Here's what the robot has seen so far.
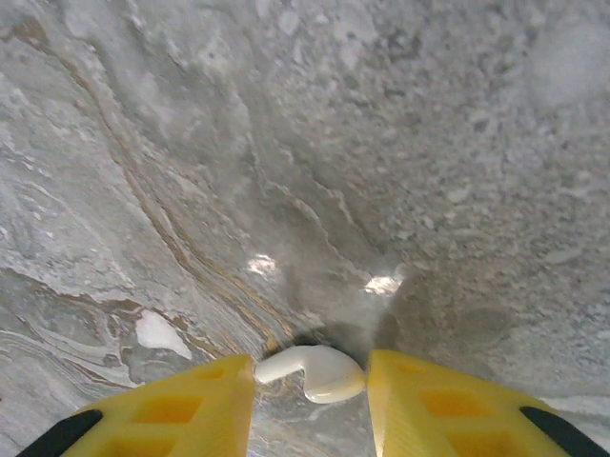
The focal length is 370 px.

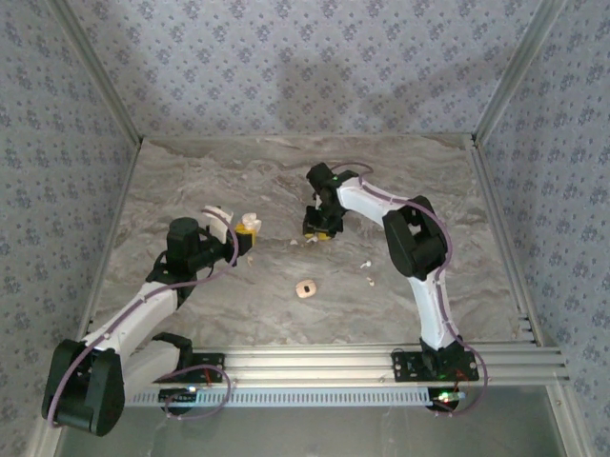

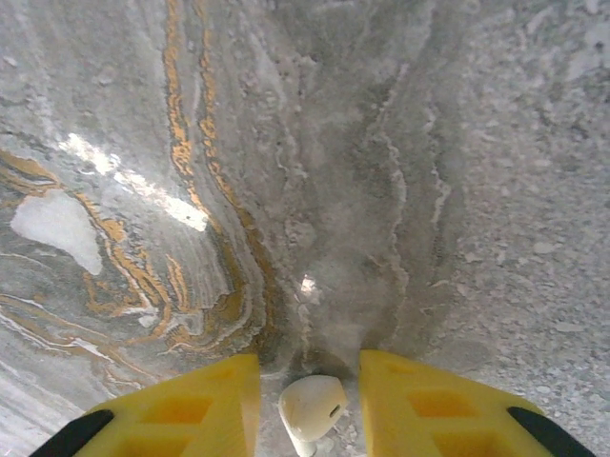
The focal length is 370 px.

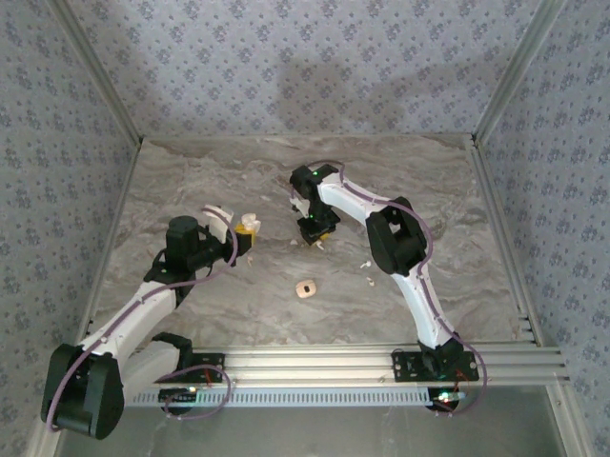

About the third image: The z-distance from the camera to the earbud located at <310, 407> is 9.1 centimetres.
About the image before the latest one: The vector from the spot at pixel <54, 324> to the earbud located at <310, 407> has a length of 7.1 centimetres.
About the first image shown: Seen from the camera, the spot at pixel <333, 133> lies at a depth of 7.5 centimetres.
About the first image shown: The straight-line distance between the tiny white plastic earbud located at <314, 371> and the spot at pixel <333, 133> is 6.1 centimetres.
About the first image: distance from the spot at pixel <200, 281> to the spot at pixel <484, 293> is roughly 7.3 centimetres
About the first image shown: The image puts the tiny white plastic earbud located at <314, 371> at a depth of 9.7 centimetres.
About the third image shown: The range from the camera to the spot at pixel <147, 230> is 8.0 centimetres.
